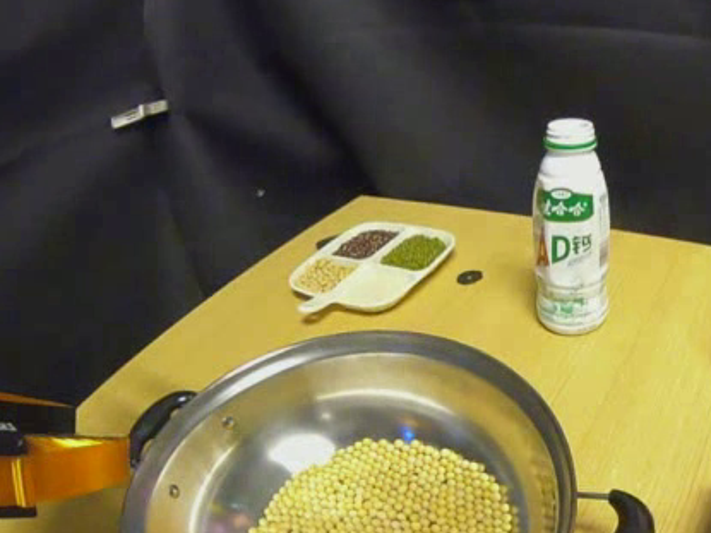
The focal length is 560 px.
**How long would a straight line from pixel (201, 160) to the bottle at pixel (571, 251) be? Use a full sentence.**
The distance of pixel (201, 160) from the bottle at pixel (571, 251) is about 695 mm.

**From where this photo was taken, how far away is pixel (436, 508)? Tell me briefly.**
The z-distance from the camera to pixel (436, 508) is 311 mm.

**how much further back is the bottle at pixel (571, 251) compared to pixel (223, 484)
Use a full sentence.**
The depth gap between pixel (223, 484) and the farther bottle at pixel (571, 251) is 72 mm.

**I want to know how far pixel (172, 341) is from the camera. Use a full sentence.**
From where the picture was taken, pixel (172, 341) is about 626 mm away.

**What distance separates pixel (172, 341) from pixel (507, 448)? Use a full sentence.**
The vector from pixel (172, 341) to pixel (507, 448) has a length of 448 mm.

